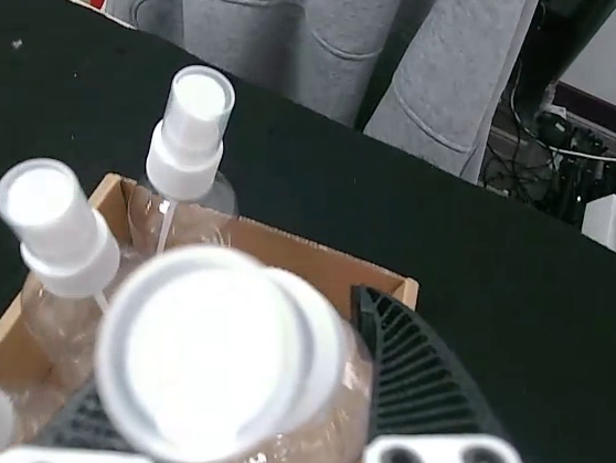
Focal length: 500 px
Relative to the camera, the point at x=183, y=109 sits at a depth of 14.4cm.
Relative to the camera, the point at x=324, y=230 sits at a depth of 29.6cm.
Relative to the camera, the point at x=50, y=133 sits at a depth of 29.2cm.
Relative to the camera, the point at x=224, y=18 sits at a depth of 46.8cm.
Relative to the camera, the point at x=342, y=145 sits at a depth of 33.4cm.
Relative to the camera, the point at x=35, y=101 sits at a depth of 30.3cm.
